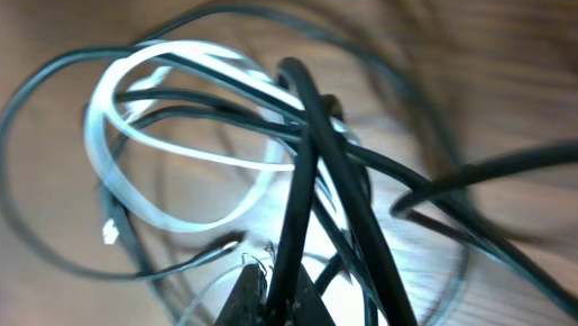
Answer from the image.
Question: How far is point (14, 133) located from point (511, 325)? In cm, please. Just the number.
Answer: 34.8

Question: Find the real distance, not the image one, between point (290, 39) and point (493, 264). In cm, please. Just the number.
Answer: 13.4

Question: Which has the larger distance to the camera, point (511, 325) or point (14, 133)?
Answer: point (14, 133)

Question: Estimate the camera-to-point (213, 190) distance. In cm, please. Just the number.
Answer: 20.9

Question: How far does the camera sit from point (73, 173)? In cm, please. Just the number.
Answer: 25.7

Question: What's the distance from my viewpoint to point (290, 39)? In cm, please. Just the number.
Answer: 17.2

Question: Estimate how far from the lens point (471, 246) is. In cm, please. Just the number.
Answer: 16.0

